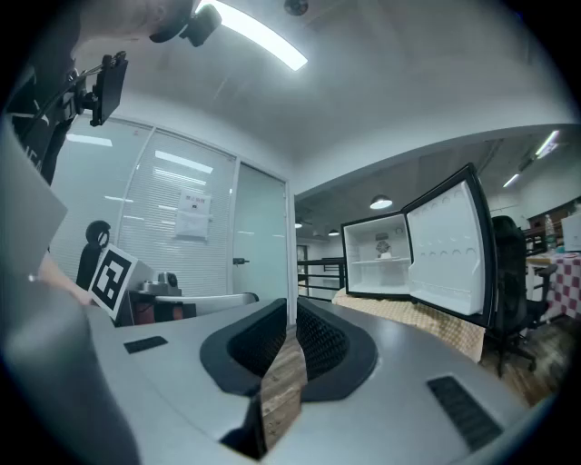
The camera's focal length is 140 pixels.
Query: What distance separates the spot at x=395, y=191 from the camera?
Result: about 298.8 cm
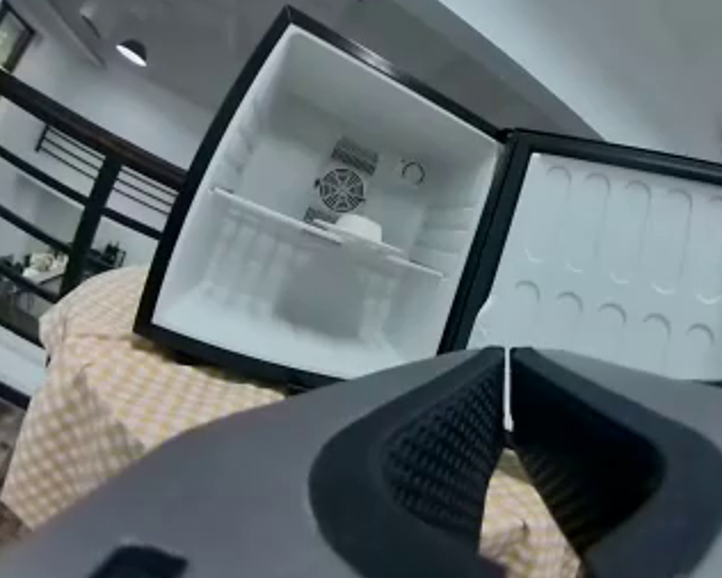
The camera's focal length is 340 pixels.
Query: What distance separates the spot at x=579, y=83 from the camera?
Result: about 157.4 cm
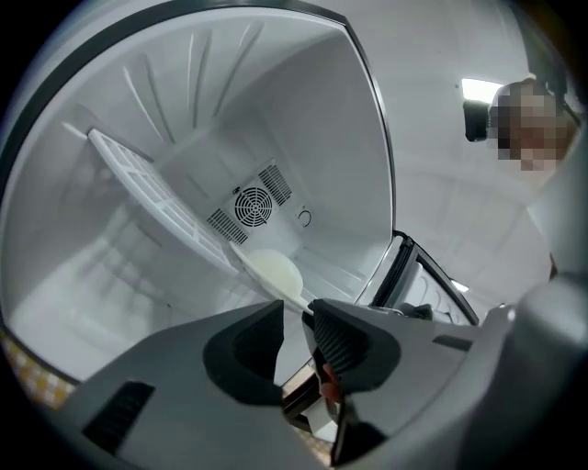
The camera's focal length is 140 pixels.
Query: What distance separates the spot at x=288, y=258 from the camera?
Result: about 37.3 cm
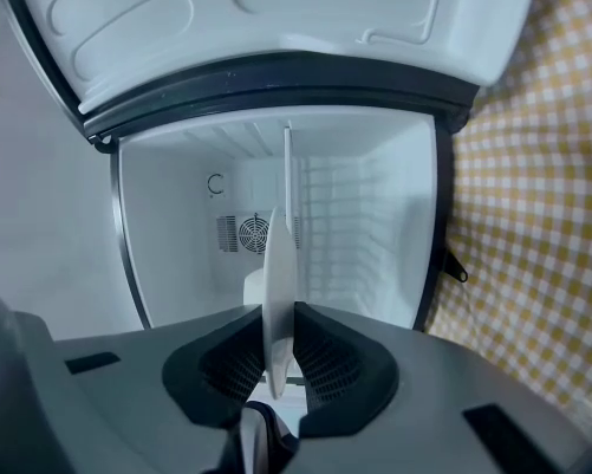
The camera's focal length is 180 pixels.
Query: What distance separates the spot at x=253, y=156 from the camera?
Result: about 33.6 cm
